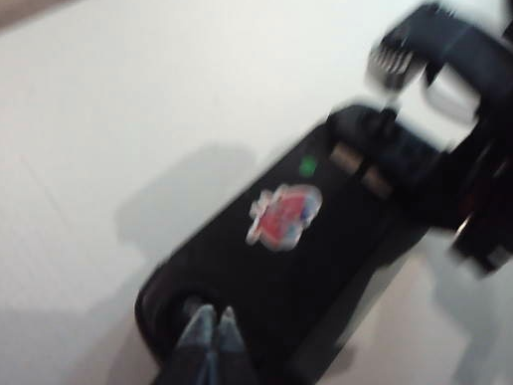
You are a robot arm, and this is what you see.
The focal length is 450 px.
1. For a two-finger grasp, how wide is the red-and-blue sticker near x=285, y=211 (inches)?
1.4
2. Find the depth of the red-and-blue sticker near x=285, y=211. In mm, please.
266
